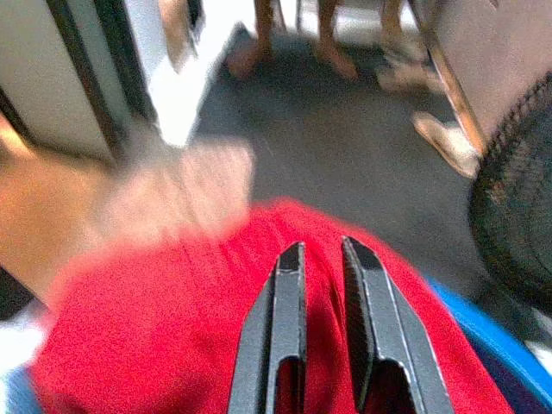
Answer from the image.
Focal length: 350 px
Q: Determine the distance from the surface at (76, 134) to the surface at (484, 377). Don't use digits.
A: Ninety-four centimetres
Q: Along the camera's viewing axis, how much farther is the surface at (134, 191) than the surface at (271, 316)? Don't use digits.
A: Eighty-one centimetres
Q: The surface at (76, 134) or the surface at (321, 327): which one is nearer the camera?
A: The surface at (321, 327)
Q: distance from the surface at (134, 191) to the surface at (524, 229)? Don't use digits.
A: Eighty-one centimetres
Q: The surface at (72, 211) — depth? Don't use digits.
A: Eighty-four centimetres
